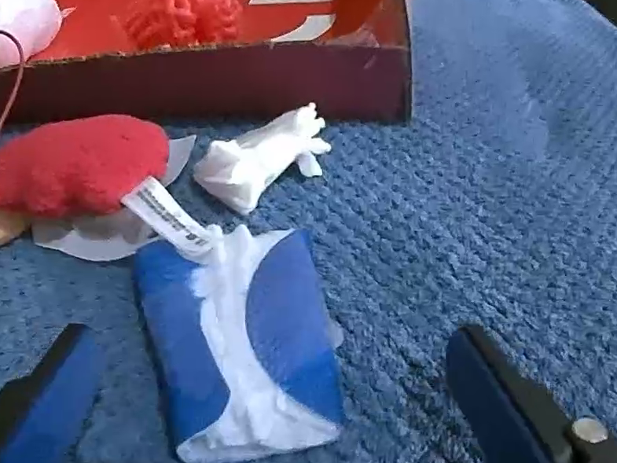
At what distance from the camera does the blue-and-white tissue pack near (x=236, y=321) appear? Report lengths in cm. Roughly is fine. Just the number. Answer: 12
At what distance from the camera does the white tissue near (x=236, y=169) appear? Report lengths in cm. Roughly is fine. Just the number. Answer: 16
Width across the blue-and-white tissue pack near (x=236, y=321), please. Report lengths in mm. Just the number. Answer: 45
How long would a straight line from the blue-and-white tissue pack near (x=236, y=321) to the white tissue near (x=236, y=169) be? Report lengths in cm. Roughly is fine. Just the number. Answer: 6
